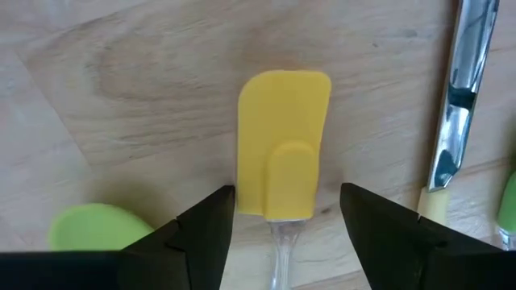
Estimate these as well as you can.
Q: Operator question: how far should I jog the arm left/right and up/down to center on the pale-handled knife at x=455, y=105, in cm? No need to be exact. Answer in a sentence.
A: For a straight-on approach to the pale-handled knife at x=455, y=105, shift the end effector 6 cm to the right and 4 cm up.
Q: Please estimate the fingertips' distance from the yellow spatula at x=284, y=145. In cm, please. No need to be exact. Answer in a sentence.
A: Measured at the fingertips, my distance to the yellow spatula at x=284, y=145 is 3 cm.
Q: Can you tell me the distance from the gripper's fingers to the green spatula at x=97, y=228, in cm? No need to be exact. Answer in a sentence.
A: The green spatula at x=97, y=228 is located 7 cm from the end effector's fingertips.
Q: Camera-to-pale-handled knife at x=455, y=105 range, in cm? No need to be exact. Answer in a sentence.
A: From where the picture was taken, the pale-handled knife at x=455, y=105 is about 9 cm away.
